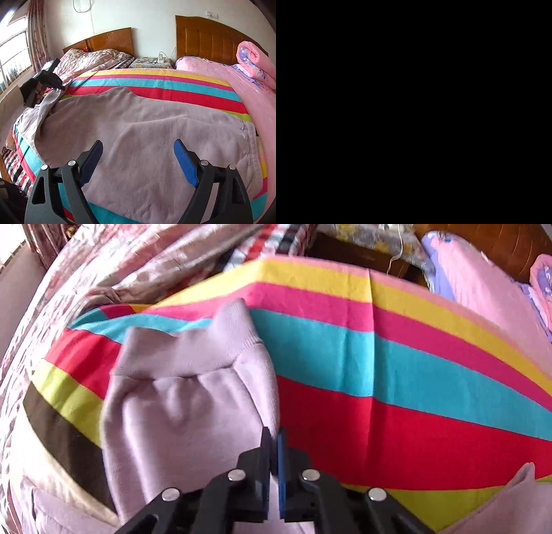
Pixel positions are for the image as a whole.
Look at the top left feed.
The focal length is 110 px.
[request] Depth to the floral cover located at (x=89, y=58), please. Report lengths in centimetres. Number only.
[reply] 122.1
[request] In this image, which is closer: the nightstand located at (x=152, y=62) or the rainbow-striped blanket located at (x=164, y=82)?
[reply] rainbow-striped blanket
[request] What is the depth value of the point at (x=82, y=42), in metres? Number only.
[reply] 1.352
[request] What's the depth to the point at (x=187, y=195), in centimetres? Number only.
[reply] 11.3
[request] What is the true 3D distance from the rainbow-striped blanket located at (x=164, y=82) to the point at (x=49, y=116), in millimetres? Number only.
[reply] 420
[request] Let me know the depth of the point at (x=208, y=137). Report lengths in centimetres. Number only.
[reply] 17.5
